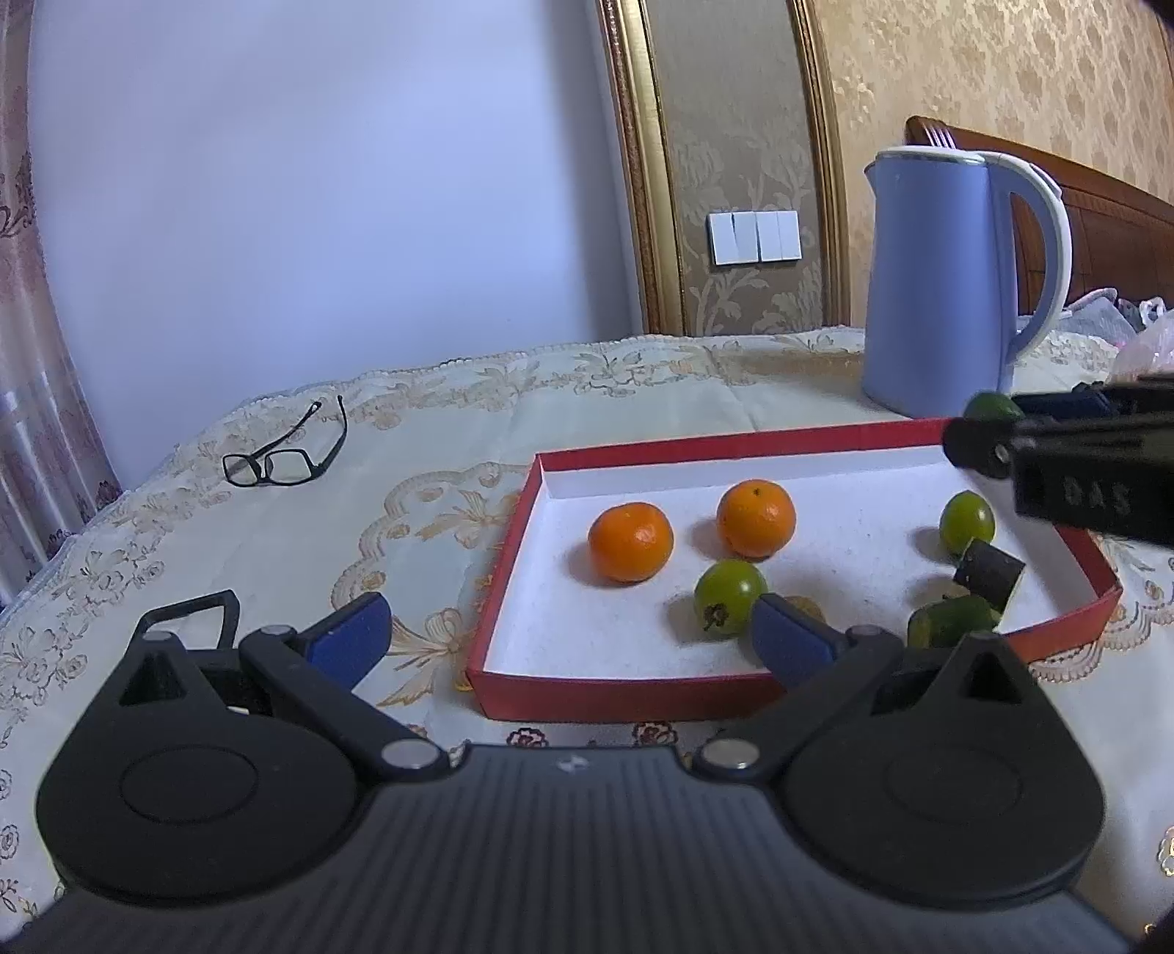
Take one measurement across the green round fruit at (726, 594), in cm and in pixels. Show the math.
Physical size ≈ 3.5 cm
Edge pixels: (705, 631), (746, 562)
Apparent size = √((746 − 705)² + (631 − 562)²) = 80 px
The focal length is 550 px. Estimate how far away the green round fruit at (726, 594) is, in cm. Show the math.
Distance from the camera = focal length × physical size / apparent size = 550 × 3.5 / 80 = 24.1 cm
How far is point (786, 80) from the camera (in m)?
0.723
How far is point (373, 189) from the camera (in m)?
0.820
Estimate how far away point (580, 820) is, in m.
0.048
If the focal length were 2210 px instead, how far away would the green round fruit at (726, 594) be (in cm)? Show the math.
Distance from the camera = focal length × physical size / apparent size = 2210 × 3.5 / 80 = 96.7 cm
